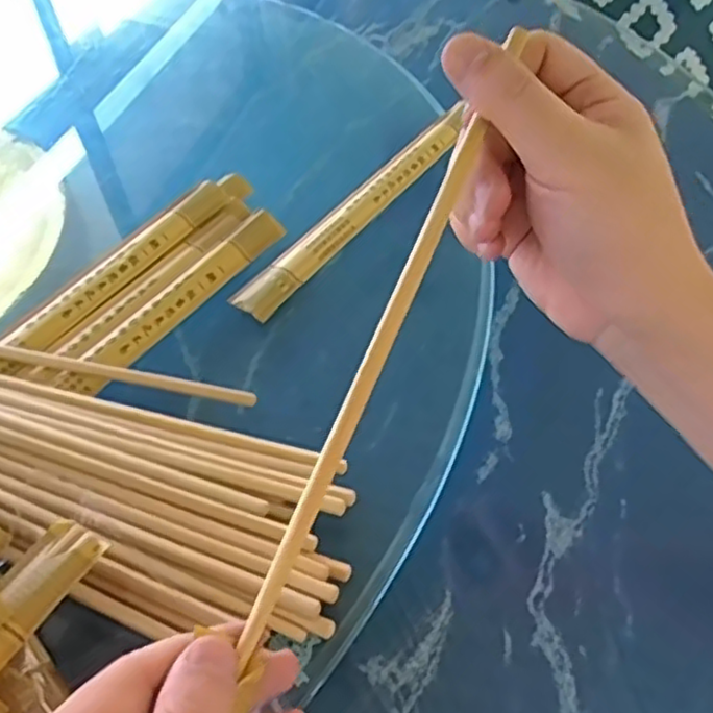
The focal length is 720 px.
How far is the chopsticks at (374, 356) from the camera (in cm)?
25.7
